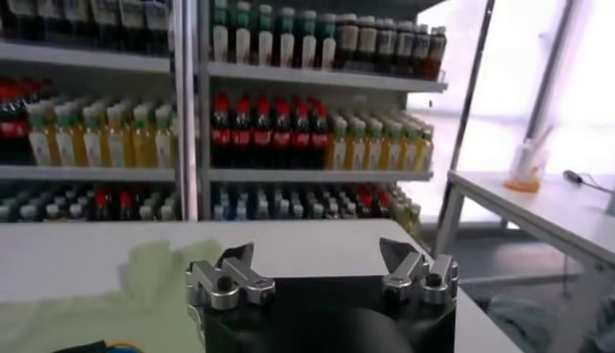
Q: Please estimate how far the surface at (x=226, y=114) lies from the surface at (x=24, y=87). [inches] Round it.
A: 25 inches.
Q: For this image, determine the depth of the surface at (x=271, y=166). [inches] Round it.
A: 46 inches.
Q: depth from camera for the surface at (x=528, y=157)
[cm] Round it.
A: 98 centimeters.
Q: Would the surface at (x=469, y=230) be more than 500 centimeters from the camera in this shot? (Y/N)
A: N.
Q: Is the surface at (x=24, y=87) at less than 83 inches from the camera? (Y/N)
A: Y.
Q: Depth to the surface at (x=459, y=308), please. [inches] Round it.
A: 18 inches.
